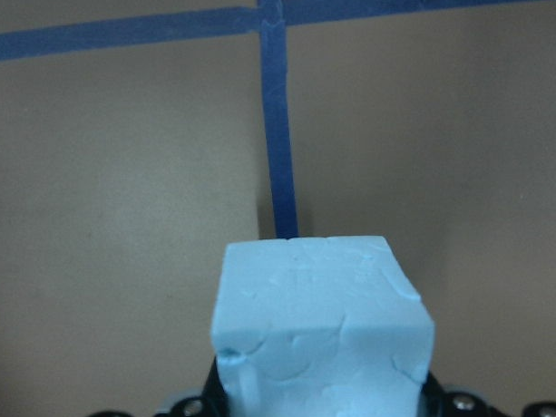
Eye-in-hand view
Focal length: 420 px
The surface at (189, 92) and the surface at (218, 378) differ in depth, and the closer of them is the surface at (218, 378).
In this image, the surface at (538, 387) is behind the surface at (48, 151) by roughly 37 mm.
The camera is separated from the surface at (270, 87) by 167 mm.
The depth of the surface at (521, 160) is 175 mm.
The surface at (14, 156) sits 179 mm from the camera.
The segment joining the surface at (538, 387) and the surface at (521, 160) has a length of 125 mm.
